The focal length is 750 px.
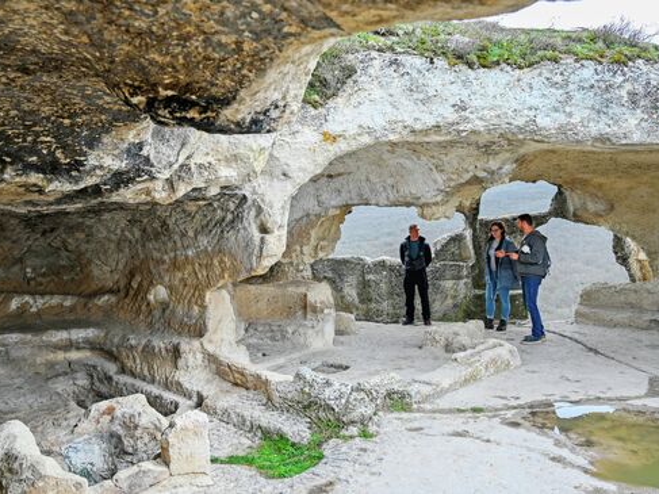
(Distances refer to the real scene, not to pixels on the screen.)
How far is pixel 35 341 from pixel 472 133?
15.3 ft

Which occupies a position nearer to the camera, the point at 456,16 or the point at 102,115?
the point at 456,16

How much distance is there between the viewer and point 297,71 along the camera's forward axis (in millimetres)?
2689

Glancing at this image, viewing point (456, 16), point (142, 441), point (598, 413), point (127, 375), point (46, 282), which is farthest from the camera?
point (46, 282)

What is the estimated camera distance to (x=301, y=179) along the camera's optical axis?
21.9ft

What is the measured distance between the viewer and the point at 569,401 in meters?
5.91

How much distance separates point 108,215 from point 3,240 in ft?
4.39

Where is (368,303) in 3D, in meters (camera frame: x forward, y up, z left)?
(13.39, -1.01, -0.70)

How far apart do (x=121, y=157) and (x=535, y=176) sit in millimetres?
7213

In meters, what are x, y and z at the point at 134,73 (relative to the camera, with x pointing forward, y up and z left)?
(2.44, 0.57, 0.64)

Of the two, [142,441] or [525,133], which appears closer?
[142,441]

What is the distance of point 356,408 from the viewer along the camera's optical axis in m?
5.19

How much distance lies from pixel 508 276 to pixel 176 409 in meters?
4.23

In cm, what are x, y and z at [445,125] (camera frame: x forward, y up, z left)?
(690, 111, -106)

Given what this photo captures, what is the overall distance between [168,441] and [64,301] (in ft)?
14.1

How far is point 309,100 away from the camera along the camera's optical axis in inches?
260

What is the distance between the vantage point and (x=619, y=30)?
7.64 meters

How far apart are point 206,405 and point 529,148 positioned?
13.5 feet

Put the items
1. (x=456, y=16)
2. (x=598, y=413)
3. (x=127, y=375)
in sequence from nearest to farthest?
(x=456, y=16), (x=598, y=413), (x=127, y=375)

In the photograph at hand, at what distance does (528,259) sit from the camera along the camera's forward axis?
7921mm

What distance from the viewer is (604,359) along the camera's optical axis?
750 cm

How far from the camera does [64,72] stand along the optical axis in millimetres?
2699
